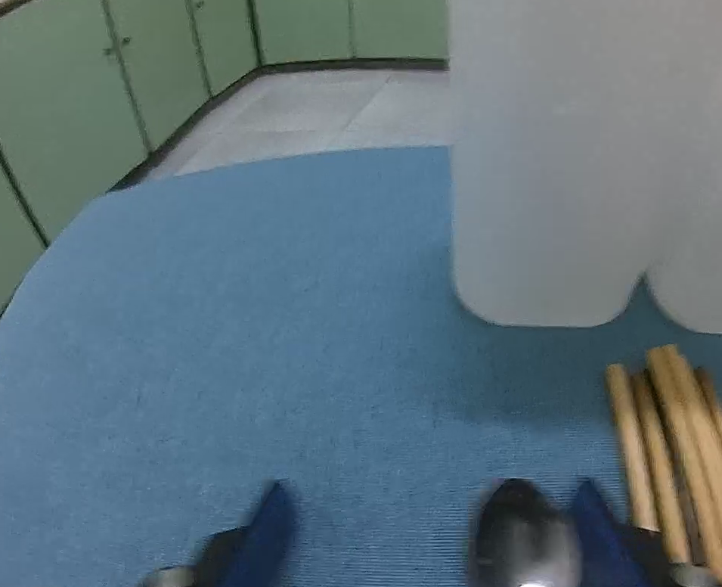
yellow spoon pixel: not in view
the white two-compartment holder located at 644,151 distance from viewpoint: 94 mm
